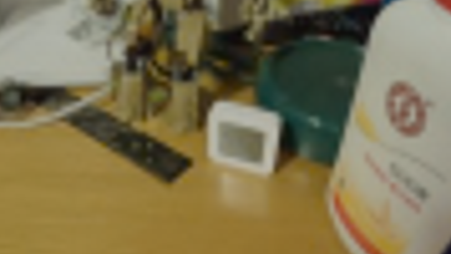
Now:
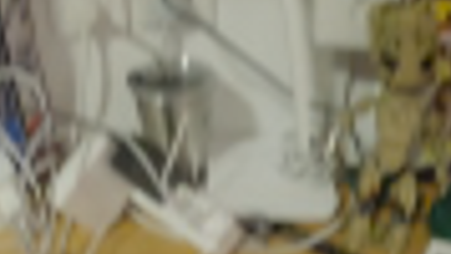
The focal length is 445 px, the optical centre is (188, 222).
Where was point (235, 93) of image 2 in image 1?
out of view
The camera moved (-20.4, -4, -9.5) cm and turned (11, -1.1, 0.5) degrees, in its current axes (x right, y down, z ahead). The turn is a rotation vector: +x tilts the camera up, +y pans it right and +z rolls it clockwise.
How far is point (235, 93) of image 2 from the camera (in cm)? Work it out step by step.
In image 1: out of view, so can't triangulate
Estimated depth ≈ 51.1 cm
